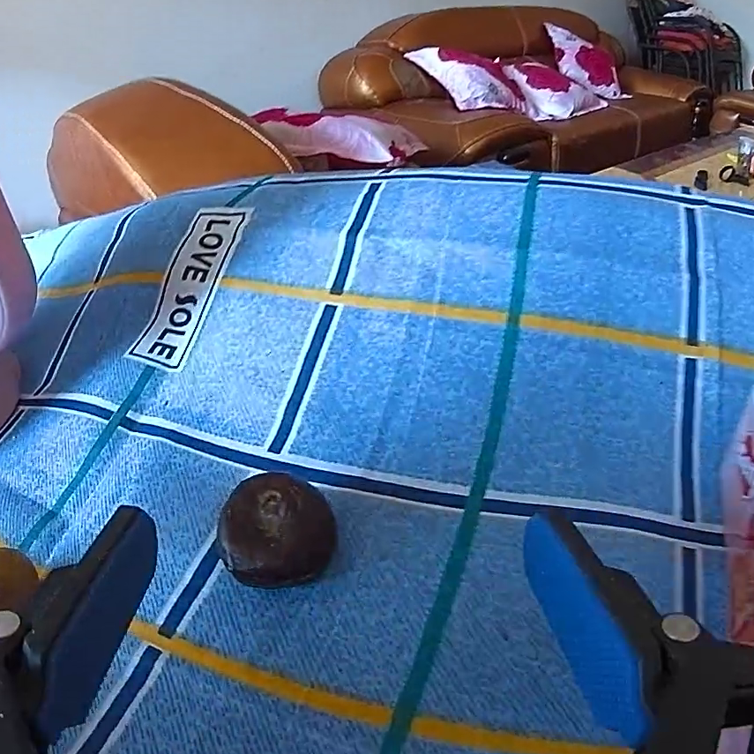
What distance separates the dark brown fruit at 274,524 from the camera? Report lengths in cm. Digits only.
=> 15.9
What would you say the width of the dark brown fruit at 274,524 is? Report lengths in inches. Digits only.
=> 1.4
